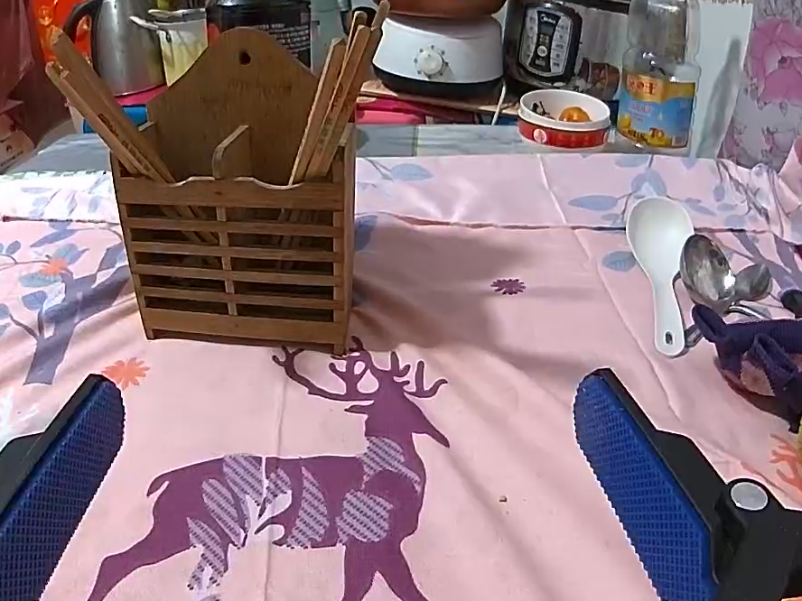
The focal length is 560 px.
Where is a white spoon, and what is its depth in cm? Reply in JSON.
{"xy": [657, 227], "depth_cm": 44.4}
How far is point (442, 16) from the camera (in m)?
0.823
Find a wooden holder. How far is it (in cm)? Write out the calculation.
Location: (270, 276)
Opposite edges: (228, 340), (234, 130)
Apparent size = sqrt((234 - 228)^2 + (340 - 130)^2) = 210 px
Actual size ≈ 13.8 cm
Depth = focal length * actual size / apparent size = 560 * 13.8 / 210 = 36.8 cm
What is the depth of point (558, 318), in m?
0.370
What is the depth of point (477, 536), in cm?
22.2
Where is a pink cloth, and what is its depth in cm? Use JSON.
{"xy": [496, 272], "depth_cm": 43.1}
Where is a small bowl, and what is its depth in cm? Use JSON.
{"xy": [546, 130], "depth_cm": 62.8}
